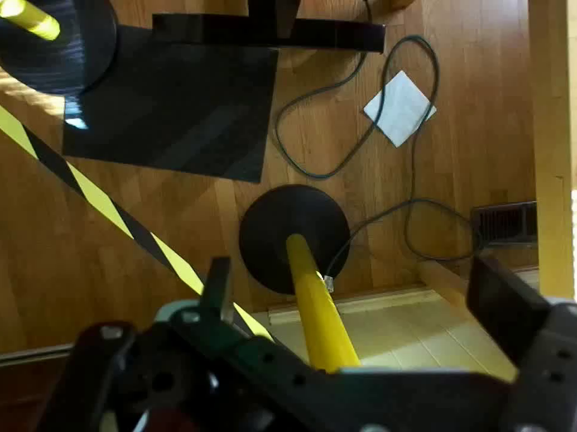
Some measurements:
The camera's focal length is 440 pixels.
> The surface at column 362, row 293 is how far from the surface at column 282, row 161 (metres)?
0.53 m.
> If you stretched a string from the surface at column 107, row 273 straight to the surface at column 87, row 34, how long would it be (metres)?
0.74 m.
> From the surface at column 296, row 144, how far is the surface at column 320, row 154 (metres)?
0.09 m.
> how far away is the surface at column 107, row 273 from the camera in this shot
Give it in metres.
1.43 m.
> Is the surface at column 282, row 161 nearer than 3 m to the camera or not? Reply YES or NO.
YES.
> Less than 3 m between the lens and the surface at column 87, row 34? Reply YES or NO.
YES.
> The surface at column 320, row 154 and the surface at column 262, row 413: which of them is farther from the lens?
The surface at column 320, row 154.
